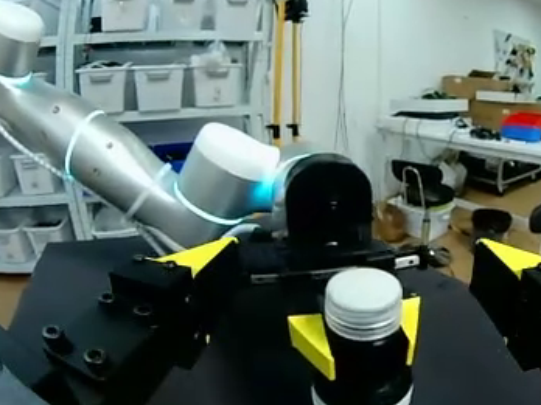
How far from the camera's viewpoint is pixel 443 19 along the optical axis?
254.0cm

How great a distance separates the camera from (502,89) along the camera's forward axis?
2.524 meters

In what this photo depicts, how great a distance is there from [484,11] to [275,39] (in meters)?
2.892

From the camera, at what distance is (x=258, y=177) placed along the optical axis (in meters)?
0.386

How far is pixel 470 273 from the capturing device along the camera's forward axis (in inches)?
62.14

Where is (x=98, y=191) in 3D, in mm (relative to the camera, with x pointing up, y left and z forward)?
(2, 222, 380)

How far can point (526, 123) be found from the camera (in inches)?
57.27

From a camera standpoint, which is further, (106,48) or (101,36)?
(106,48)

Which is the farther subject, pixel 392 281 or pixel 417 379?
pixel 417 379

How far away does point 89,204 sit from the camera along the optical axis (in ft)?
6.138

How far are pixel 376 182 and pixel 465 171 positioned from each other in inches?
35.85

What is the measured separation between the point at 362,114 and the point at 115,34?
77.77 inches

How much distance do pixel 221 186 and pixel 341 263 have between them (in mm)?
188

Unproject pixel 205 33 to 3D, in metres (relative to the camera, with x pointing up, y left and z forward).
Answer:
(0.875, 0.394, 1.586)

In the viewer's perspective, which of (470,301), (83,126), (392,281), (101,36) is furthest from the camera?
(101,36)

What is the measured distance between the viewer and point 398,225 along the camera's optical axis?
210.3cm

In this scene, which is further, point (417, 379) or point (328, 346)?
point (417, 379)

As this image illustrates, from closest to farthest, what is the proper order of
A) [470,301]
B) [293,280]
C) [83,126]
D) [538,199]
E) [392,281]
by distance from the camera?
[392,281] → [293,280] → [83,126] → [470,301] → [538,199]

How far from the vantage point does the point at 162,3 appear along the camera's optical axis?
1470 millimetres

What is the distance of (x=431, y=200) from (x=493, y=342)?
1480mm

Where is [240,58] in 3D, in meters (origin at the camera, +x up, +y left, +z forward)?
(0.926, 0.235, 2.012)

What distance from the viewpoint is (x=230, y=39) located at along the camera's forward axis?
5.447 feet

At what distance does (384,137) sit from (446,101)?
0.704m
